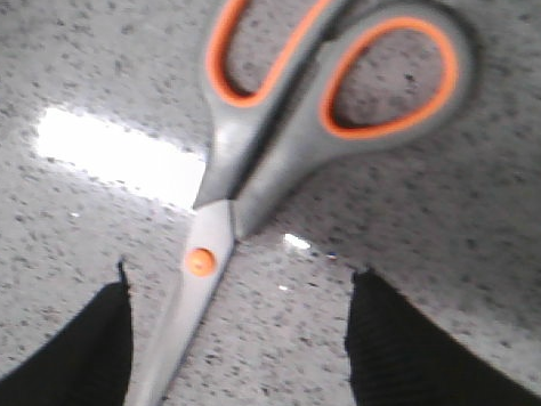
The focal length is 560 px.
the depth at the spot at 337,154? (Unit: millimetres) Number only.
174

Judging by depth only, is the spot at 145,329 nearer to the viewer than the spot at 363,70? Write 1 for yes and 0 for no.
0

Camera distance of the spot at 455,27? (Unit: millimetres) Number only.
161

From the camera's point of view, which is nearer: the spot at 188,120 or the spot at 378,25?
spot at 378,25

